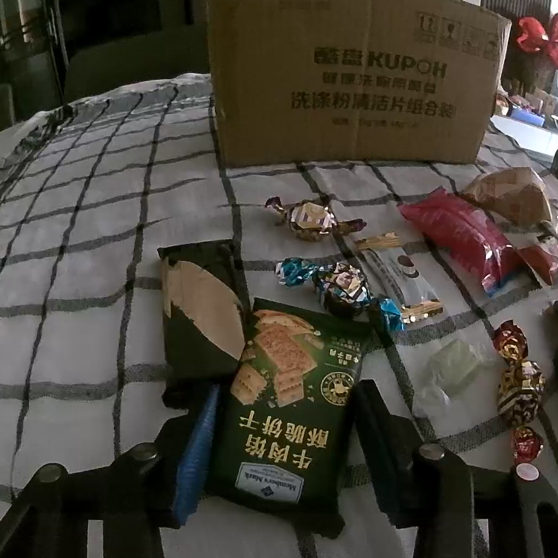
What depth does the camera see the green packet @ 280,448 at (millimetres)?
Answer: Around 99 mm.
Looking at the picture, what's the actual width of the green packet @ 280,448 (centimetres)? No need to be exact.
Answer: It measures about 4 cm.
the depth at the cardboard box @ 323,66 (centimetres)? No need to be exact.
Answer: Maybe 18 cm.
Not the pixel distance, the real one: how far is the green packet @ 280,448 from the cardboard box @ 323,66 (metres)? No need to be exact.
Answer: About 0.22 m apart.
